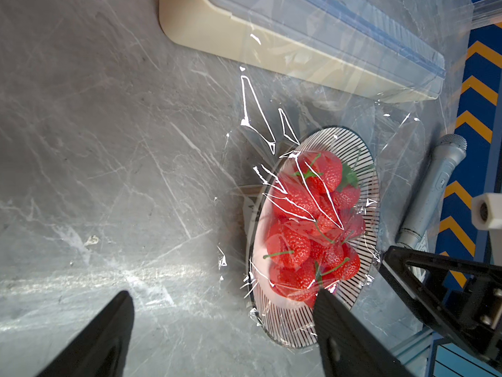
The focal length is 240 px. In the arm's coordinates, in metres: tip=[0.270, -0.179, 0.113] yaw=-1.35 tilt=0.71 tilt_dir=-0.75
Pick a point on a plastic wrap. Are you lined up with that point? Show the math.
Plastic wrap: pixel (403, 33)
Spot straight below the gripper: (148, 230)
Error right in the image ≈ 0.236 m
Error up in the image ≈ 0.159 m
Image right, in the arm's axes = (cos(yaw), sin(yaw)) = (cos(-1.35), sin(-1.35)) = (0.219, -0.976)
Image up, in the arm's axes = (-sin(yaw), cos(yaw)) = (0.976, 0.219)
Move = error right × image right + error up × image up = 0.236 × (0.219, -0.976) + 0.159 × (0.976, 0.219) = (0.207, -0.196) m
Goal = tip + move = (0.270, -0.179) + (0.207, -0.196) = (0.477, -0.375) m
Distance to move = √(0.207² + (-0.196)²) = 0.285 m
Lined up (within 0.02 m)? 0.285 ≥ 0.02, so no
